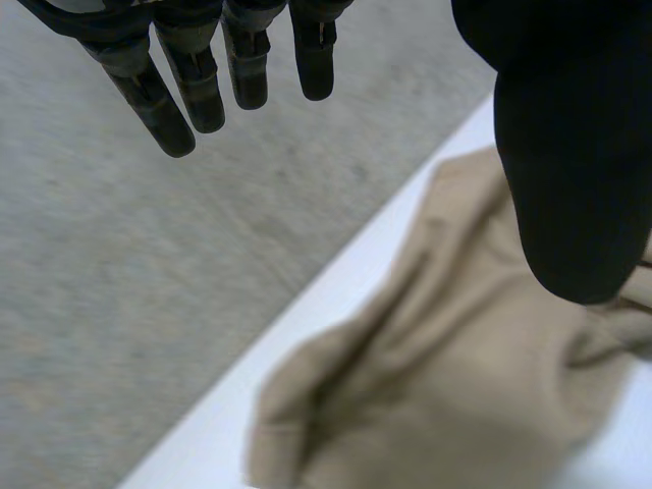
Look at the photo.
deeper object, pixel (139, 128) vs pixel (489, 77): pixel (489, 77)
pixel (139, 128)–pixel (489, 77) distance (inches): 26
